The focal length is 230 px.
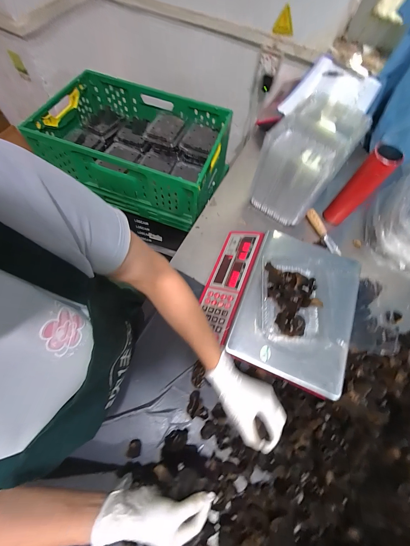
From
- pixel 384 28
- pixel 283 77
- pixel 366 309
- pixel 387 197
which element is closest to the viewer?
pixel 366 309

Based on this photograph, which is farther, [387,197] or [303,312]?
[387,197]

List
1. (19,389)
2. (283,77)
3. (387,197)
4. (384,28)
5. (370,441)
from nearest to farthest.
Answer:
(19,389)
(370,441)
(387,197)
(384,28)
(283,77)

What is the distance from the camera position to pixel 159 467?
377 mm

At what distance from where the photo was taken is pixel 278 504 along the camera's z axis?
40.4cm

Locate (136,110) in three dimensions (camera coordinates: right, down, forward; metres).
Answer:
(-0.276, -0.658, 0.941)

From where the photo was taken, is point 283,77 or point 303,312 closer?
point 303,312

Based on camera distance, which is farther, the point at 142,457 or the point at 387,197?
the point at 387,197

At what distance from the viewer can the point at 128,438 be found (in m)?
0.445

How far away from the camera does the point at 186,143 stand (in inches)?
32.12

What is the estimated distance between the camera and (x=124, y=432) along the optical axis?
448 mm

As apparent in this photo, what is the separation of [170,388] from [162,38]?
137.0 centimetres

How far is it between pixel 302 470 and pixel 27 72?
1.528 metres

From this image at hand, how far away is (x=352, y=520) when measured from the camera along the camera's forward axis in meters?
0.378

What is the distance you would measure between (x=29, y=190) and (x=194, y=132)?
811 mm

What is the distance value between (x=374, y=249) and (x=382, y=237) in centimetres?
5.2

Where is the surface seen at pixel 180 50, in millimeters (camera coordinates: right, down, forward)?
(-106, -961, 1006)

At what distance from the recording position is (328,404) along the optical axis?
0.458 metres

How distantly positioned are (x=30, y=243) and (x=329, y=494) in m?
0.580

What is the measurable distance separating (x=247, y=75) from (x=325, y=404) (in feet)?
3.856

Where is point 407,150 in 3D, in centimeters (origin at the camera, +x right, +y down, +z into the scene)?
(72.9, -44.4, 84.1)

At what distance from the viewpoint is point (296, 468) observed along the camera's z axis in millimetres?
419

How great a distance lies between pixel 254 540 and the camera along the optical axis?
388mm
